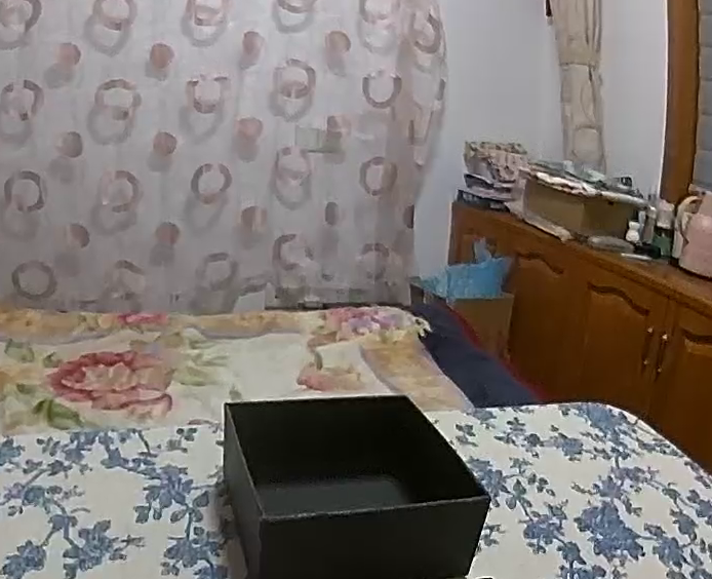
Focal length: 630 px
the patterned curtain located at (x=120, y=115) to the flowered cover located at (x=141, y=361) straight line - 3.6 ft
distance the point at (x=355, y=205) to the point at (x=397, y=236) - 0.7 ft
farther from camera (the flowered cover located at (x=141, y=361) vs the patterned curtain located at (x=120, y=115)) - the patterned curtain
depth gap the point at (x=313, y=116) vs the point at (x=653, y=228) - 1.0 ft
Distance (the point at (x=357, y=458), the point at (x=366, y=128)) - 6.6 ft
